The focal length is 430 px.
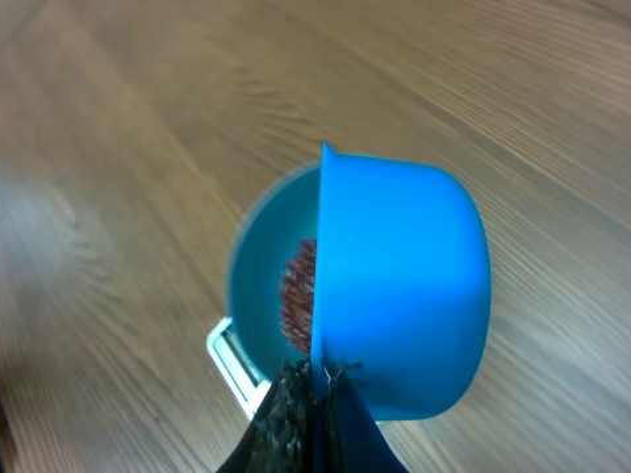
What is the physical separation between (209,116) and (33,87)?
37.5 centimetres

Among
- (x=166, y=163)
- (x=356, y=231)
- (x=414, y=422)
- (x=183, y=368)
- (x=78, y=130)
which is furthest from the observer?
(x=78, y=130)

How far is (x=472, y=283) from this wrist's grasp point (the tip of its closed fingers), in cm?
4.5

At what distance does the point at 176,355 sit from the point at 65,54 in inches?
21.67

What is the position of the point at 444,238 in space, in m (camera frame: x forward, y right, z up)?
(0.107, 0.033, 0.000)

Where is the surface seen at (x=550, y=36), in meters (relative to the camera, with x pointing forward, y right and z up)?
(0.395, 0.222, 0.190)

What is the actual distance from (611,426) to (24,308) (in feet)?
1.995

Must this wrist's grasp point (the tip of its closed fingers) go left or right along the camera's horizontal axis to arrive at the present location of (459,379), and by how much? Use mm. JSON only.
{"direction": "right", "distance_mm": 34}

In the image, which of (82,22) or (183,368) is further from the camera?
(82,22)

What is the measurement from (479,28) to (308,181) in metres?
0.263

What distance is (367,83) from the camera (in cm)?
45.1

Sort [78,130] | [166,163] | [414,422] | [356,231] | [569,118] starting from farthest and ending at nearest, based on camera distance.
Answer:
[78,130] → [166,163] → [569,118] → [414,422] → [356,231]

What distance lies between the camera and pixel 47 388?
1.540 ft

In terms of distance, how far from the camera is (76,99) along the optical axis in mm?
630

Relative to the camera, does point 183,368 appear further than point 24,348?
No

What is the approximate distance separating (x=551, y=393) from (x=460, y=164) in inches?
7.86

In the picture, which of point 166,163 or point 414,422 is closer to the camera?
point 414,422

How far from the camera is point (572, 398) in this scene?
0.296 metres

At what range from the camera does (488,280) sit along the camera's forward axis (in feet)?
0.361

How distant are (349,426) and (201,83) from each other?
549 millimetres

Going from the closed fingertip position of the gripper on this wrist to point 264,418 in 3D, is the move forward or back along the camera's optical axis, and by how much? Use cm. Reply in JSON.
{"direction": "back", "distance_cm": 2.6}

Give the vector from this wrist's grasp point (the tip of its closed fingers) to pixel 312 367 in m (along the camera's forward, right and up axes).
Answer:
(-0.004, -0.002, 0.006)

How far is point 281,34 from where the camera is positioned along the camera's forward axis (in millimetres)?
522

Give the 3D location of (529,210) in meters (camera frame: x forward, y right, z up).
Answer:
(0.349, 0.178, 0.021)

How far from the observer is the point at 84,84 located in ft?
2.078

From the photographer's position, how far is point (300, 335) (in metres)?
0.323

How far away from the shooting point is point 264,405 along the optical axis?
0.247ft
